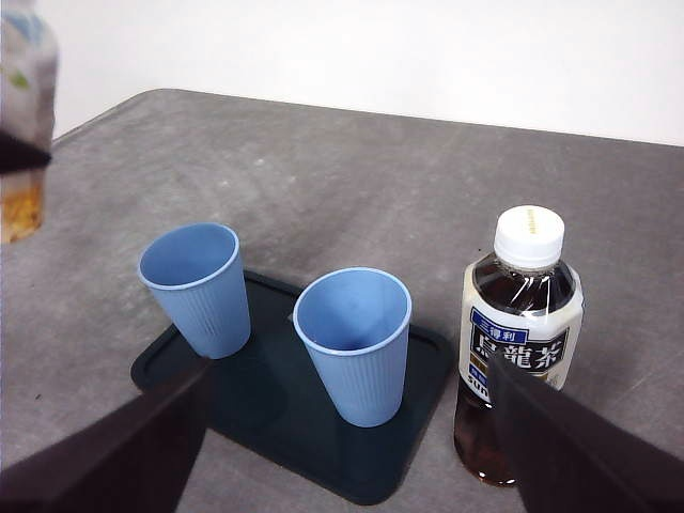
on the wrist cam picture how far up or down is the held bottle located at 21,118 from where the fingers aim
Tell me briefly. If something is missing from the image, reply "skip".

5.1 cm up in the wrist view.

